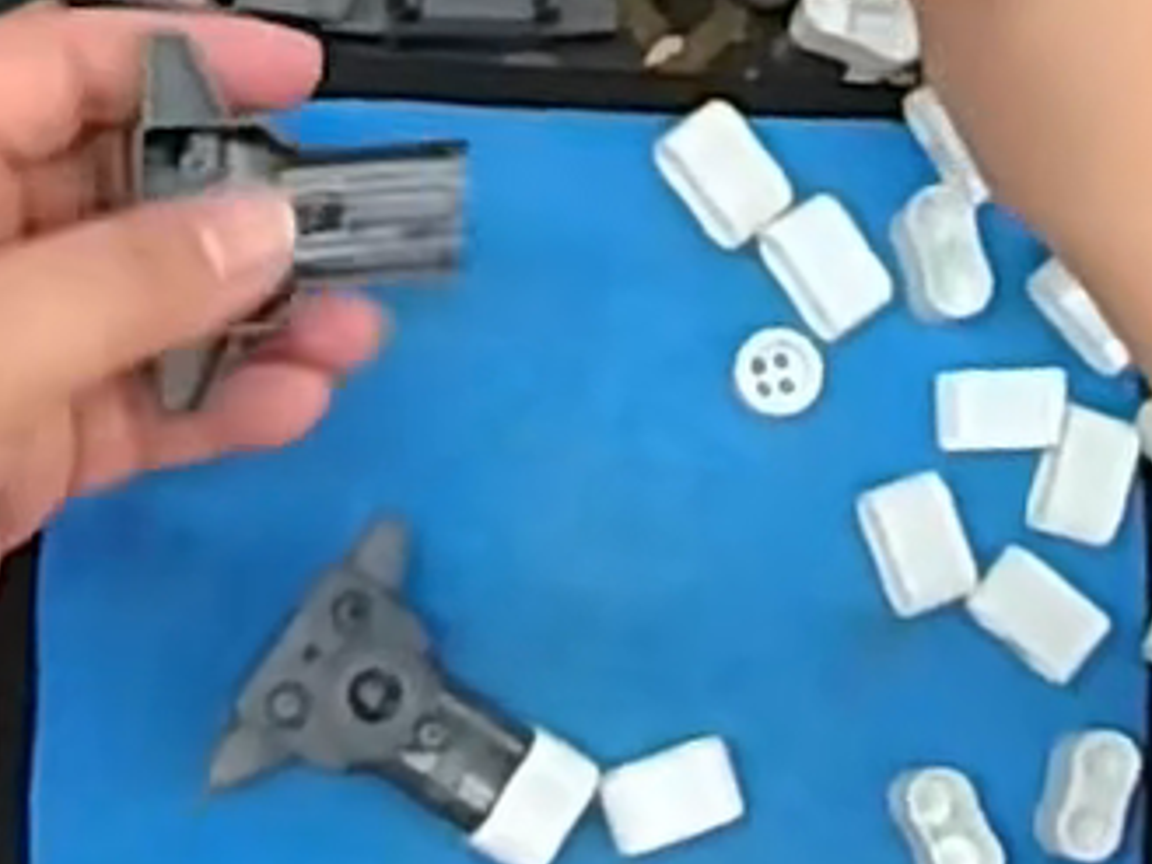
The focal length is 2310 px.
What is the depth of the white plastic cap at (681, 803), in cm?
43.7
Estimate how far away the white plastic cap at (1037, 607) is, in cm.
45.1
